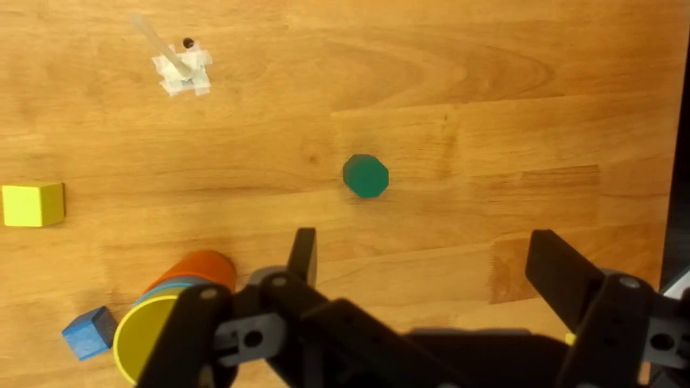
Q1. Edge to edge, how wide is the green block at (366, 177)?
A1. approximately 4.5 cm

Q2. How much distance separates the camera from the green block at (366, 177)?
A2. approximately 36.1 cm

